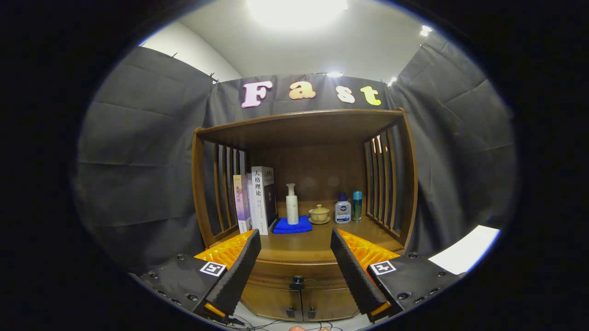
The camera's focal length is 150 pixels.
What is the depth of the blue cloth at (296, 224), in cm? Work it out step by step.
True size ~ 12.5 cm
Edges: (274, 226), (310, 223)
Apparent size = sqrt((310 - 274)**2 + (226 - 223)**2) = 36 px
Depth = focal length * true size / apparent size = 150 * 12.5 / 36 = 52.1 cm
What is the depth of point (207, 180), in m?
0.901
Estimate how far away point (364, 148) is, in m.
0.613
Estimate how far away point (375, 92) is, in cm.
137.7
